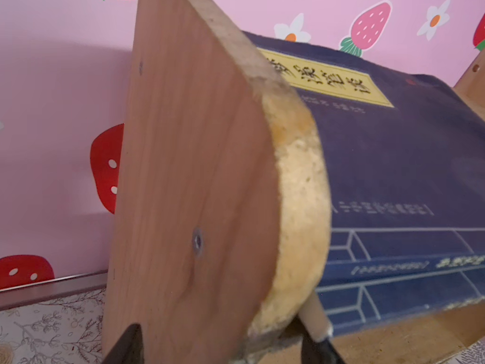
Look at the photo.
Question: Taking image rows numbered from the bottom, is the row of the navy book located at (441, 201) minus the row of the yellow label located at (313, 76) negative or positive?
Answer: negative

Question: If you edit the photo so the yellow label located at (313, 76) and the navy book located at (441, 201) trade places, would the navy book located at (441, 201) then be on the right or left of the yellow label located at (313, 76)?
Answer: left

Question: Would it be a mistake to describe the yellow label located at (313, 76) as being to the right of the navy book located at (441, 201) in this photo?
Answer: yes

